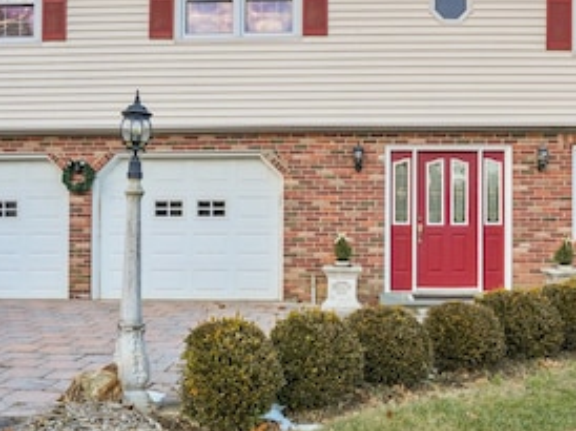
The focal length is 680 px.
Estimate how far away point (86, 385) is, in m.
3.946
